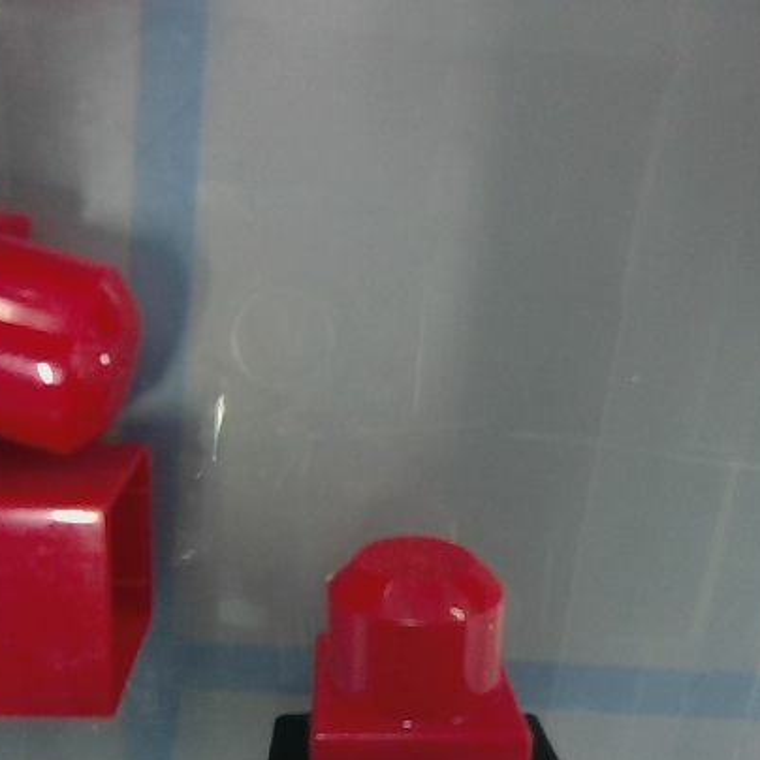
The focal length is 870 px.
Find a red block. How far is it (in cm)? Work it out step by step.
Location: (422, 744)
Edges: (313, 720), (523, 720)
Size in the image = 523 − 313 = 210 px
Real size ≈ 3.0 cm
Distance = focal length × real size ÷ size in the image = 870 × 3.0 ÷ 210 = 12.4 cm
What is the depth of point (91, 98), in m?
0.132
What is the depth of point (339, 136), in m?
0.136
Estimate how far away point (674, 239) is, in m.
0.144
